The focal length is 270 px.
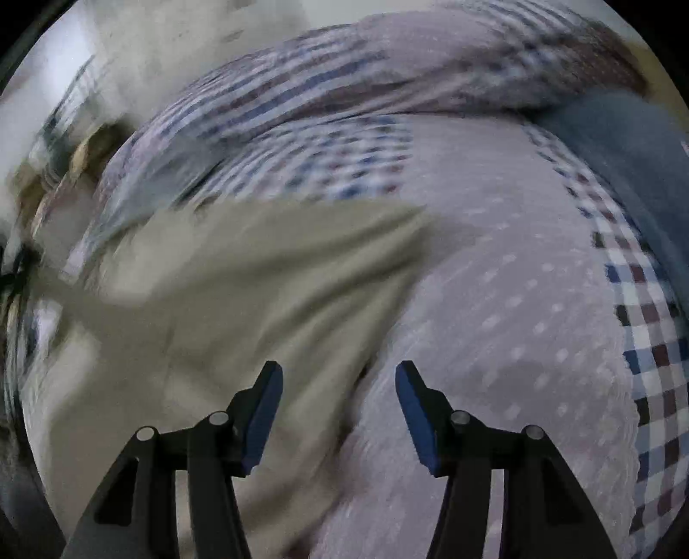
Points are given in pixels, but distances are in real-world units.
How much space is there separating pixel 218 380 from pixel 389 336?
144mm

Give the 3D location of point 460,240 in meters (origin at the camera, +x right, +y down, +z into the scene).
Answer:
(0.118, -0.055, 0.241)

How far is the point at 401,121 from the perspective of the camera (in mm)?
435

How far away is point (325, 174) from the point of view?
0.370 m

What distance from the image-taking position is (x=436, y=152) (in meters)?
0.355

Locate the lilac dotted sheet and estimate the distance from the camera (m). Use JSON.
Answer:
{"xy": [508, 310], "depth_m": 0.188}

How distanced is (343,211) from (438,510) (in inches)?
11.37

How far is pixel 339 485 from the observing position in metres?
0.142

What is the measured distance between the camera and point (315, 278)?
0.787 feet

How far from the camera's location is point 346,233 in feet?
0.876

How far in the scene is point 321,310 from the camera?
0.716ft

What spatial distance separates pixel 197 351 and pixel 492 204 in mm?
355

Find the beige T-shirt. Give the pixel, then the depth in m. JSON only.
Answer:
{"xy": [241, 275], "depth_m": 0.259}

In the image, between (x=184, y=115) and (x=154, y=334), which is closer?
(x=154, y=334)

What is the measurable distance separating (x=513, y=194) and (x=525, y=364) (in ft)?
0.758

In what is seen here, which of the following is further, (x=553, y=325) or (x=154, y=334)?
(x=154, y=334)

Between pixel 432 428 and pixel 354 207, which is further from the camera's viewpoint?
pixel 354 207

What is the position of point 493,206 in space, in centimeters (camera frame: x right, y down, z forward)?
(18.0, -10.5, 26.4)

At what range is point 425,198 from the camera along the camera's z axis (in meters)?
0.287
